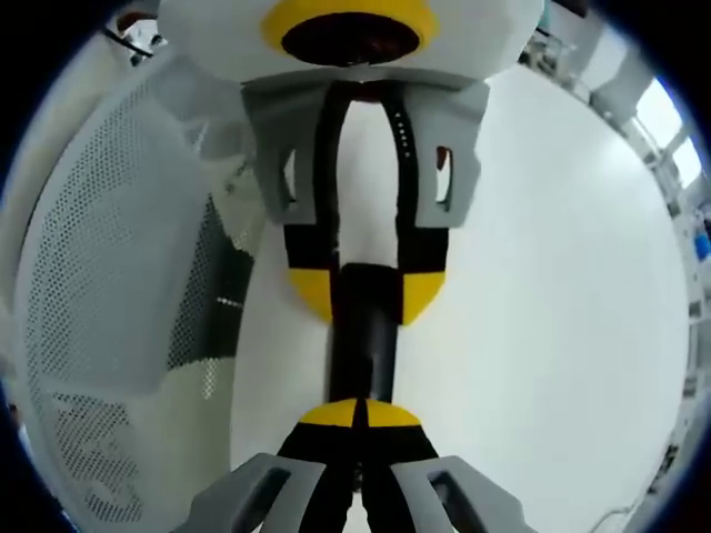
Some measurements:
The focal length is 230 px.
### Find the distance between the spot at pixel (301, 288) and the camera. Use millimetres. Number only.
123

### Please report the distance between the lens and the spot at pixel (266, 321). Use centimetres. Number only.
15.1

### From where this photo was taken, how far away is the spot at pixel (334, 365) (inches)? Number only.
5.4

